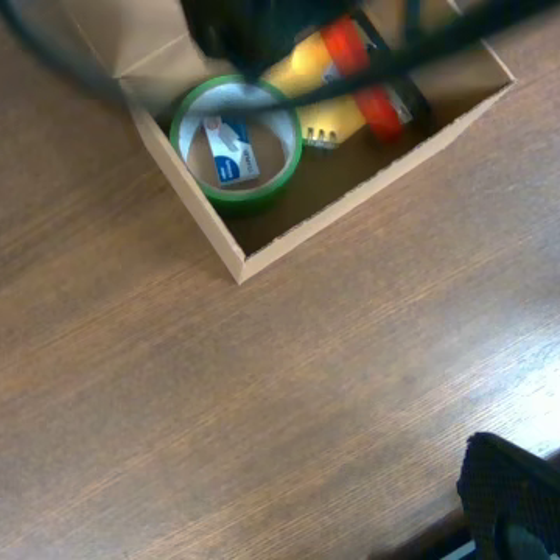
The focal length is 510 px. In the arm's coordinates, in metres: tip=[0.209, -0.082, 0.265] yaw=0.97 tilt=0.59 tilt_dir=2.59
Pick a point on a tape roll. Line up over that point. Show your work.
Tape roll: pixel (226, 91)
Spot straight below the gripper: (231, 378)
Offset right in the picture ≈ -0.005 m
Offset up in the picture ≈ 0.199 m
Picture right, in the arm's axes = (cos(yaw), sin(yaw)) = (cos(0.97), sin(0.97)) = (0.565, 0.825)
Picture up, in the arm's axes = (-sin(yaw), cos(yaw)) = (-0.825, 0.565)
Move = offset right · picture right + offset up · picture up = -0.005 · (0.565, 0.825) + 0.199 · (-0.825, 0.565) = (-0.167, 0.108) m
Goal = tip + move = (0.209, -0.082) + (-0.167, 0.108) = (0.042, 0.026) m
Distance to move = √((-0.167)² + 0.108²) = 0.199 m
Lined up before the move (within 0.02 m)? 0.199 ≥ 0.02, so no
